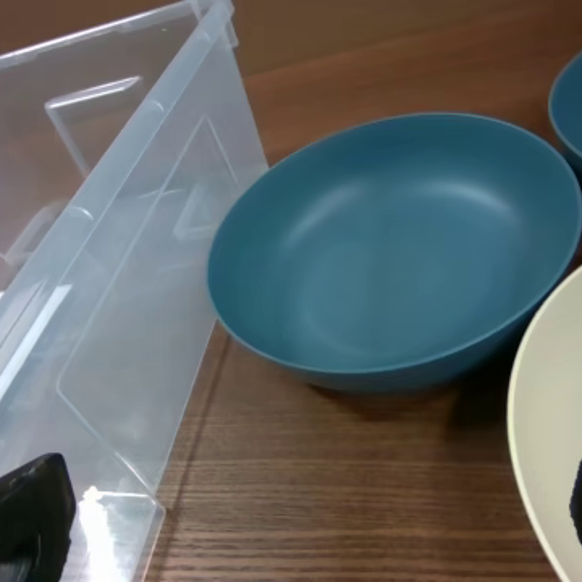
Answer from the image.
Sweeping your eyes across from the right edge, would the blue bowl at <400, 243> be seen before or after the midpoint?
before
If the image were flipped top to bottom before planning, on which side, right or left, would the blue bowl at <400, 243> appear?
right
